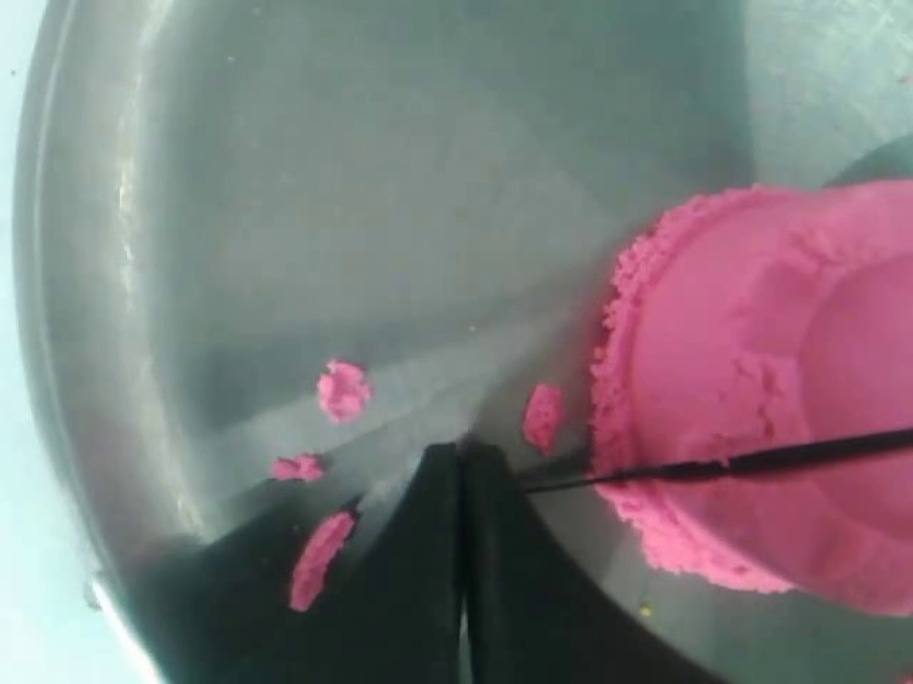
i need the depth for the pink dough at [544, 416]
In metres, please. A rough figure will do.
Estimated at 0.12 metres.

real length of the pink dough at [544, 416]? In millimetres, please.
Maybe 10 millimetres.

